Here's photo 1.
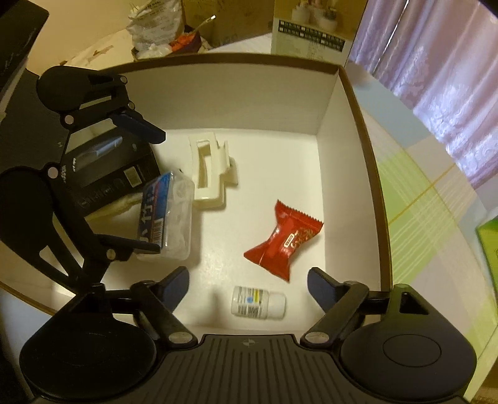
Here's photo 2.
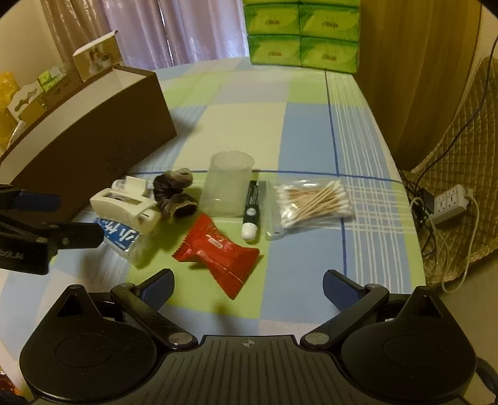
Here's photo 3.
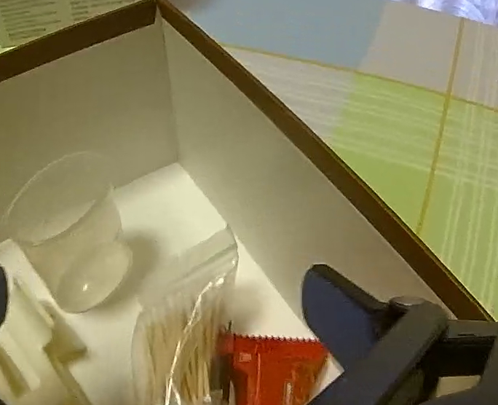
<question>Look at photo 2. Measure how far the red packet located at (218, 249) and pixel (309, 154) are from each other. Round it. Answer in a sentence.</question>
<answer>Measured point to point, the red packet located at (218, 249) and pixel (309, 154) are 18 centimetres apart.</answer>
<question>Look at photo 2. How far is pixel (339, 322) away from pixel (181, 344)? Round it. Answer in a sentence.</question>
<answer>The distance from pixel (339, 322) to pixel (181, 344) is 5 centimetres.</answer>
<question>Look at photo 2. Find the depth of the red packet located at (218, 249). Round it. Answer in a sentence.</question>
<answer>In camera coordinates, the red packet located at (218, 249) has a depth of 20 centimetres.</answer>
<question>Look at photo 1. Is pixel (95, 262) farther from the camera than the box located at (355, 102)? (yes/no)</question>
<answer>No.</answer>
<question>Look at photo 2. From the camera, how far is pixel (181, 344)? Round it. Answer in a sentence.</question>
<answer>Along the camera's viewing axis, pixel (181, 344) is 6 centimetres out.</answer>
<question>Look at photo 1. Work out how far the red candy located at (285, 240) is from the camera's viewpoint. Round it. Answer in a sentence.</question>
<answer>The camera sees the red candy located at (285, 240) at a depth of 21 centimetres.</answer>
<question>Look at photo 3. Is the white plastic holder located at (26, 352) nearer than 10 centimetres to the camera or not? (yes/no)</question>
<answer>No.</answer>
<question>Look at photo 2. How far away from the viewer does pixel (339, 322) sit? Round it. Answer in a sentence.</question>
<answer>The range from the camera to pixel (339, 322) is 6 centimetres.</answer>
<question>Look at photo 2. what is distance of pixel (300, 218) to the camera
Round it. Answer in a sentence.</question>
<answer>The camera is separated from pixel (300, 218) by 23 centimetres.</answer>
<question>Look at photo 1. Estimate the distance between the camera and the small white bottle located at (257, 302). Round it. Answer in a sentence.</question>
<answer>Measured from the camera, the small white bottle located at (257, 302) is 19 centimetres away.</answer>
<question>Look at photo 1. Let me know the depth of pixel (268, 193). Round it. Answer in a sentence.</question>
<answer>Pixel (268, 193) appears at a camera distance of 26 centimetres.</answer>
